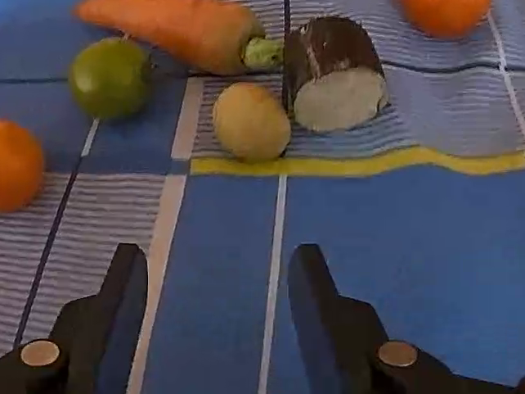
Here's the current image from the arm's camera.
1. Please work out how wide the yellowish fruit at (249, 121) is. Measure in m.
To grasp the yellowish fruit at (249, 121), the gripper must open about 0.027m.
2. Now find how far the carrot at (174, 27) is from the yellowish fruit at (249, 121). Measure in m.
The Euclidean distance from the yellowish fruit at (249, 121) to the carrot at (174, 27) measures 0.059m.
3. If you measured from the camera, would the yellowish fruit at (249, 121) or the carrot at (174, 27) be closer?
The yellowish fruit at (249, 121) and the carrot at (174, 27) differ in depth, and the closer of them is the yellowish fruit.
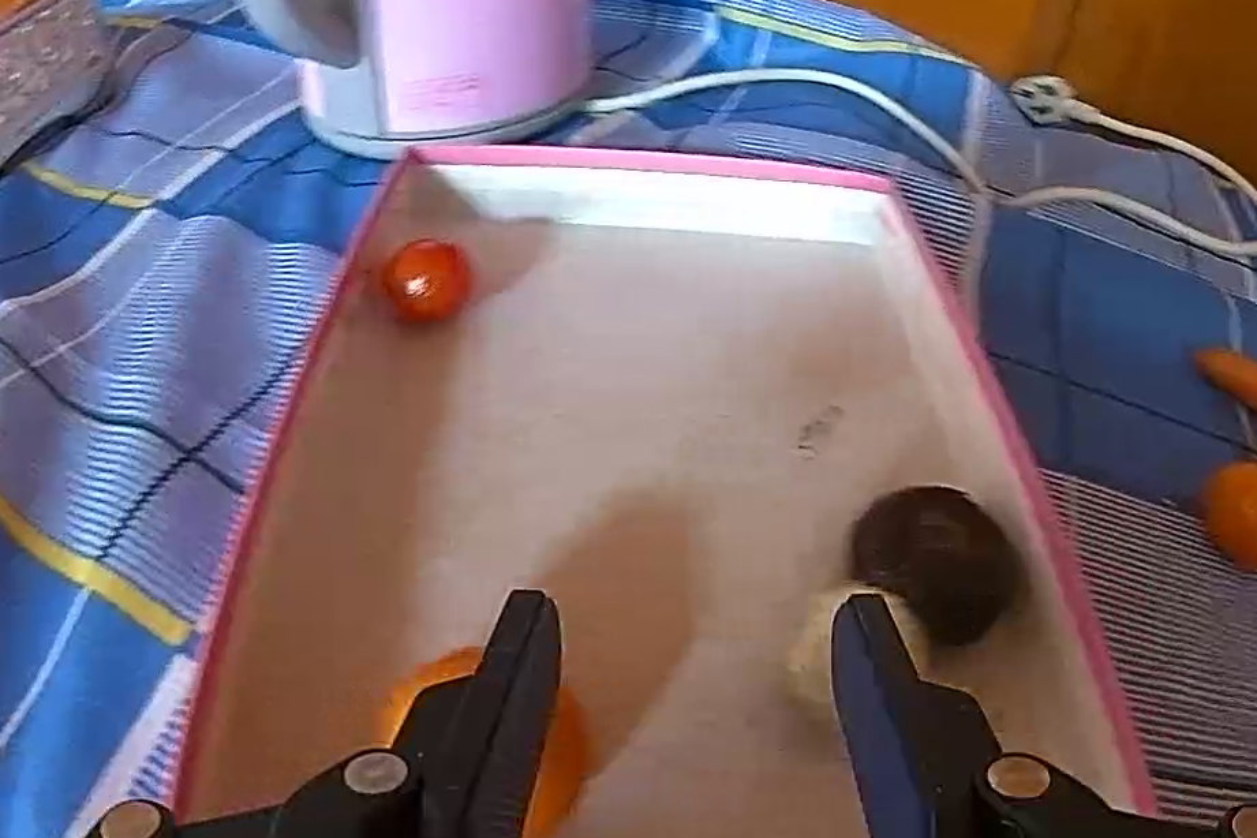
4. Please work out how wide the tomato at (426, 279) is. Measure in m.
To grasp the tomato at (426, 279), the gripper must open about 0.029m.
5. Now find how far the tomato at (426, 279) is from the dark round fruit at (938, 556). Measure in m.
The Euclidean distance from the dark round fruit at (938, 556) to the tomato at (426, 279) measures 0.167m.
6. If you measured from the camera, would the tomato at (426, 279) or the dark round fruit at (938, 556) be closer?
The tomato at (426, 279) and the dark round fruit at (938, 556) differ in depth, and the closer of them is the dark round fruit.
